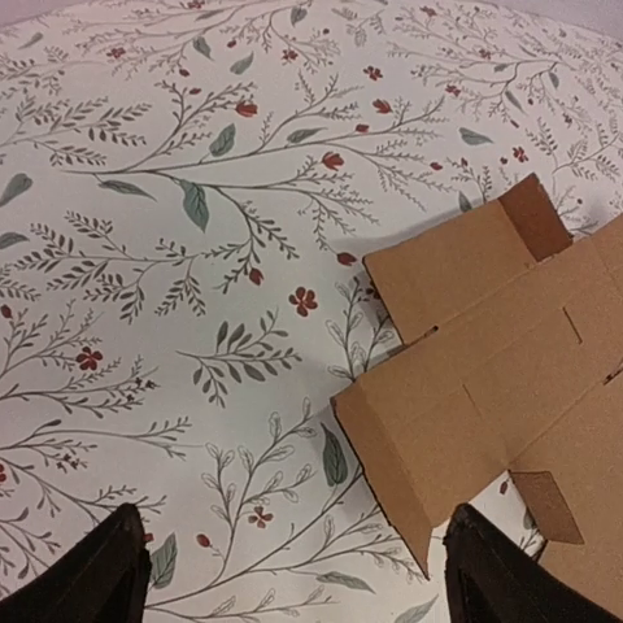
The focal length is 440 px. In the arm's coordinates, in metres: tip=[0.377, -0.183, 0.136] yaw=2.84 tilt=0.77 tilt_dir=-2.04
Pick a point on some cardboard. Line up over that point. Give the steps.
Cardboard: pixel (519, 318)
Going straight down, the gripper lands at: (254, 485)
Gap right in the picture ≈ 0.177 m
Gap up in the picture ≈ 0.101 m
Picture right, in the arm's axes = (cos(yaw), sin(yaw)) = (cos(2.84), sin(2.84)) = (-0.955, 0.297)
Picture up, in the arm's axes = (-sin(yaw), cos(yaw)) = (-0.297, -0.955)
Move = gap right * picture right + gap up * picture up = 0.177 * (-0.955, 0.297) + 0.101 * (-0.297, -0.955) = (-0.199, -0.044) m
Target = tip + move = (0.377, -0.183) + (-0.199, -0.044) = (0.178, -0.227) m
Length of the move = sqrt((-0.199)^2 + (-0.044)^2) = 0.204 m
Lined up before the move (within 0.02 m)? 0.204 >= 0.02, so no
